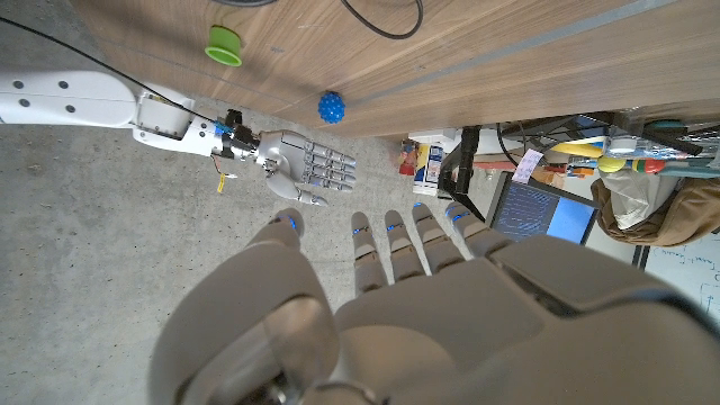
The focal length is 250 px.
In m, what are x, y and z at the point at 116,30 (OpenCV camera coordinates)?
(-0.429, -0.297, 0.437)

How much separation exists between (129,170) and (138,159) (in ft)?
0.119

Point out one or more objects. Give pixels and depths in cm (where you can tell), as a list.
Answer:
- cable [397,36]
- ball [332,107]: 54.0 cm
- cup [225,45]: 37.1 cm

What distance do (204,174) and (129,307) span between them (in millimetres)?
414

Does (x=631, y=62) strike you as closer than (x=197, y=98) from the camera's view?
Yes

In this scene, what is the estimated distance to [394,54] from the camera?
36.3 centimetres

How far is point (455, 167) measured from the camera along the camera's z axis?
0.877m

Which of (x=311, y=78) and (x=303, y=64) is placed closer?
(x=303, y=64)

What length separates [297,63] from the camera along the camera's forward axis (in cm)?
44.2

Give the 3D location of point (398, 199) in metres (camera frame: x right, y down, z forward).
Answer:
(0.202, -0.075, 1.331)

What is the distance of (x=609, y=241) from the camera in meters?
1.680

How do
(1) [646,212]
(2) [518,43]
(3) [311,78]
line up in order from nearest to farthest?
(2) [518,43] < (3) [311,78] < (1) [646,212]

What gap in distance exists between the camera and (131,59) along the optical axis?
0.558 m

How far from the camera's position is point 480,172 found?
1.573m

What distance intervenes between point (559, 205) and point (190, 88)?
114.8 centimetres

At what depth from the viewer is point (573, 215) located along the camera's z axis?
2.754ft

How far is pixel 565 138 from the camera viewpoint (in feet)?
2.105

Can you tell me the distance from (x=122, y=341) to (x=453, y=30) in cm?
106.8
